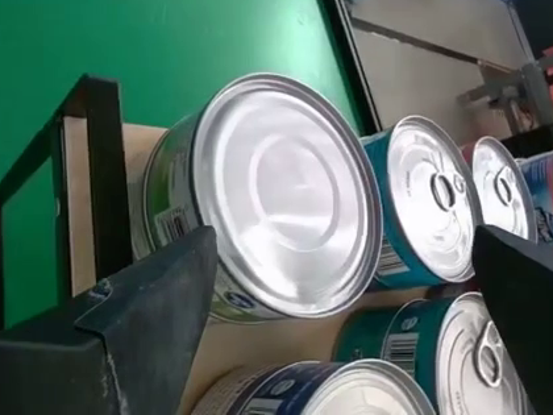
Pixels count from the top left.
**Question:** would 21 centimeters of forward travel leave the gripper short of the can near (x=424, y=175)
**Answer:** no

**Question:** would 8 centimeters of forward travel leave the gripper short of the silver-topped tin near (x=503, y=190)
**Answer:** yes

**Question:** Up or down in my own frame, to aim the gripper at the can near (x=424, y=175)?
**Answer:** down

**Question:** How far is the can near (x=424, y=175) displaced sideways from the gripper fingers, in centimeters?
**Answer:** 4 centimeters to the right

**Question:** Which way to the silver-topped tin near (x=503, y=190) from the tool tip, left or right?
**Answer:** right

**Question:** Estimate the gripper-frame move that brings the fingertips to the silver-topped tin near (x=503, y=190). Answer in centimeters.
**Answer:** 11 centimeters to the right; 5 centimeters down; 17 centimeters forward

